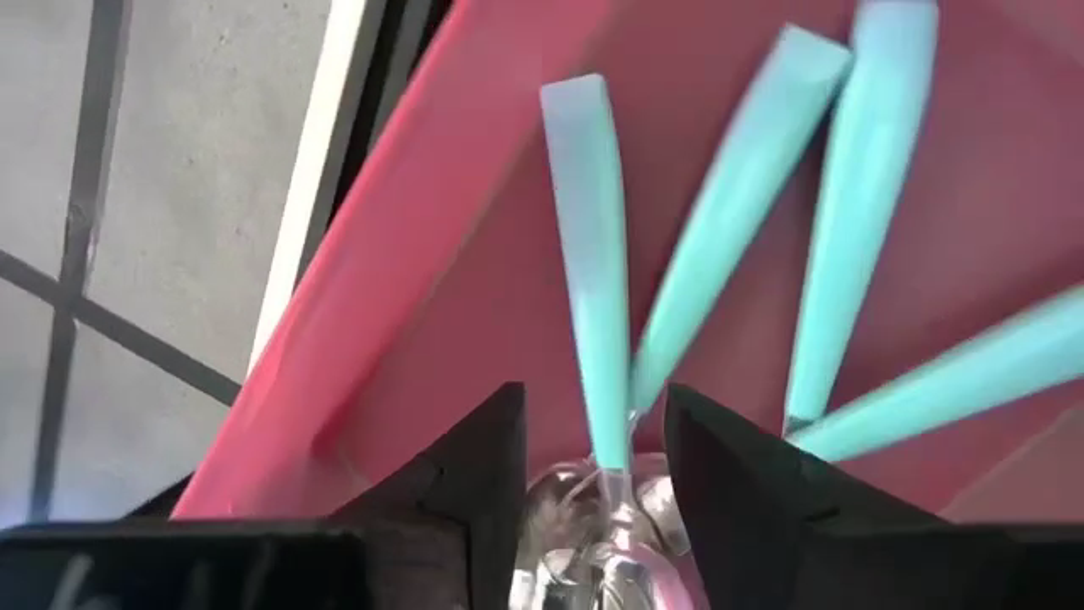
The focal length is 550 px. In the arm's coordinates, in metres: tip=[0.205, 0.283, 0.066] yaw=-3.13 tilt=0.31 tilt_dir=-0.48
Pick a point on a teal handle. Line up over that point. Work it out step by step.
Teal handle: at (586, 255)
Where the gripper would land: (632, 340)
Error right in the image ≈ -0.013 m
Error up in the image ≈ 0.025 m
Image right, in the arm's axes = (cos(yaw), sin(yaw)) = (cos(-3.13), sin(-3.13)) = (-1.000, -0.012)
Image up, in the arm's axes = (-sin(yaw), cos(yaw)) = (0.012, -1.000)
Move = error right * image right + error up * image up = -0.013 * (-1.000, -0.012) + 0.025 * (0.012, -1.000) = (0.013, -0.025) m
New position = tip + move = (0.205, 0.283) + (0.013, -0.025) = (0.218, 0.258) m
Distance to move = sqrt(0.013^2 + (-0.025)^2) = 0.028 m
Already lined up (within 0.02 m)? 0.028 >= 0.02, so no
